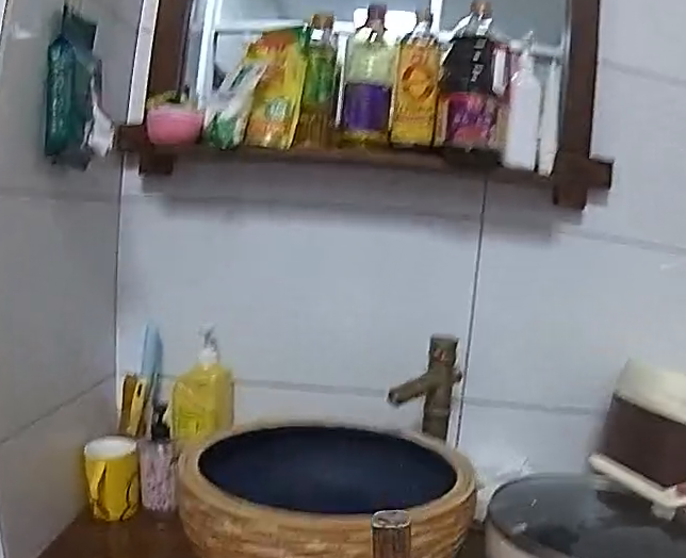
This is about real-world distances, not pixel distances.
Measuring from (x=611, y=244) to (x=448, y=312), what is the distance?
29.6 centimetres

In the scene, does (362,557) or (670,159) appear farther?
(670,159)

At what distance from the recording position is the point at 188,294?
1063mm

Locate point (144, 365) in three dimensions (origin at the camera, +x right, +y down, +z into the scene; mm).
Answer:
(-327, 132, 1041)

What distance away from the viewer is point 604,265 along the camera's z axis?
102.4cm

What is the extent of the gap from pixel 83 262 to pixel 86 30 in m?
0.345

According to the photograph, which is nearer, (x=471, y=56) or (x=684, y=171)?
(x=471, y=56)

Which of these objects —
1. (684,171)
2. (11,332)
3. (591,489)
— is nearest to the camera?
(11,332)

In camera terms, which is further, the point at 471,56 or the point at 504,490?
the point at 471,56

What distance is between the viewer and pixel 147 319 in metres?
1.068

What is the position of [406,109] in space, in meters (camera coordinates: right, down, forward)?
(0.088, -0.253, 0.944)

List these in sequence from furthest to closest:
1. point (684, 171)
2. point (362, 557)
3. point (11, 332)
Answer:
1. point (684, 171)
2. point (11, 332)
3. point (362, 557)

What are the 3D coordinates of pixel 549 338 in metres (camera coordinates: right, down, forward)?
(0.336, 0.089, 1.036)

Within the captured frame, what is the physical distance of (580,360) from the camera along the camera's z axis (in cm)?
103.6

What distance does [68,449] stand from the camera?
0.884 m

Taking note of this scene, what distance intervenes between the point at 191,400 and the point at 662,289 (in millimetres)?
794

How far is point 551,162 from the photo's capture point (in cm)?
96.0

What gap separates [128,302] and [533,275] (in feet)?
2.186

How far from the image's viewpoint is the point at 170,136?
0.953 m

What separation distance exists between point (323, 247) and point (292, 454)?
0.328 metres

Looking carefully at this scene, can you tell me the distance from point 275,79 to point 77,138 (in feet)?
1.017

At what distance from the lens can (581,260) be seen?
40.35 inches

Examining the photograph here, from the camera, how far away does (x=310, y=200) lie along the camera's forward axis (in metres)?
1.043
